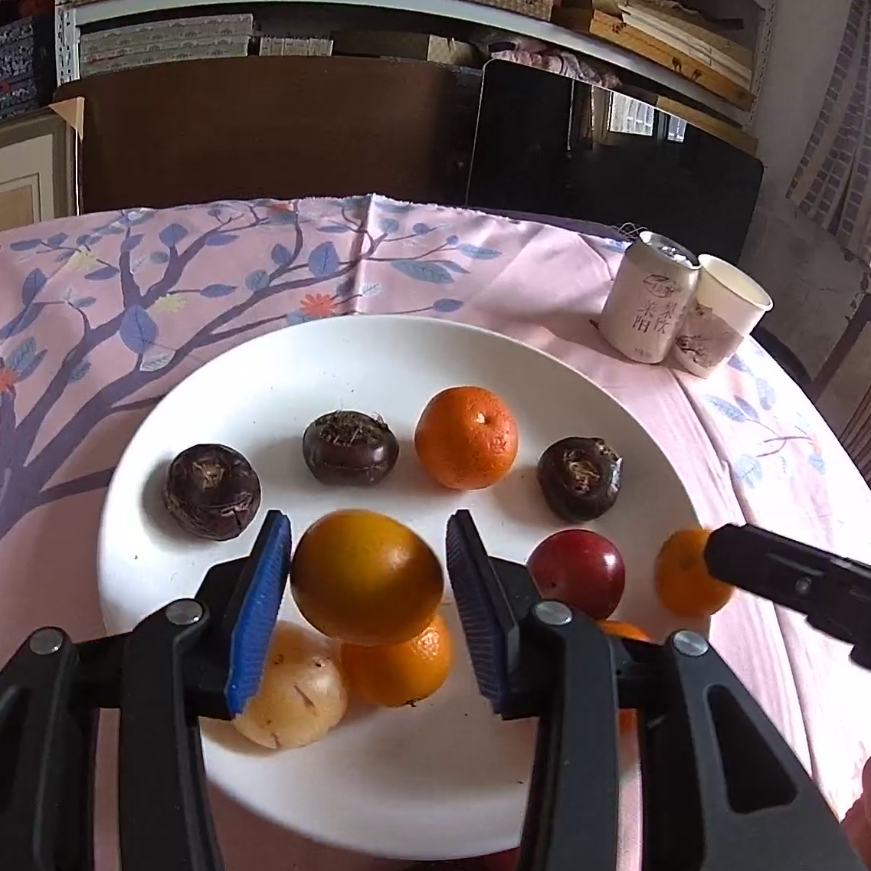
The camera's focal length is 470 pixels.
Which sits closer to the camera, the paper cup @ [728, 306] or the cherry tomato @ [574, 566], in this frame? cherry tomato
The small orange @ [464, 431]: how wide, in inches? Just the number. 1.8
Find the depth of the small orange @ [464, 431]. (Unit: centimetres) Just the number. 19.3
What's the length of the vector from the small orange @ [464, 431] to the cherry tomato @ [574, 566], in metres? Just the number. 0.072
